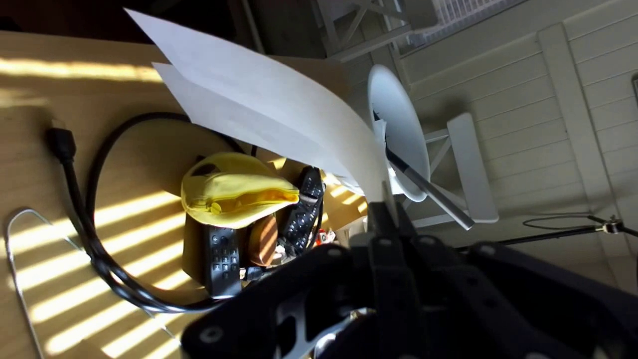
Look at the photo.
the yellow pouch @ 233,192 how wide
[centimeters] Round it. 10 centimeters or so.
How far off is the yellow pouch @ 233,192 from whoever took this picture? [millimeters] It's roughly 432 millimeters from the lens.
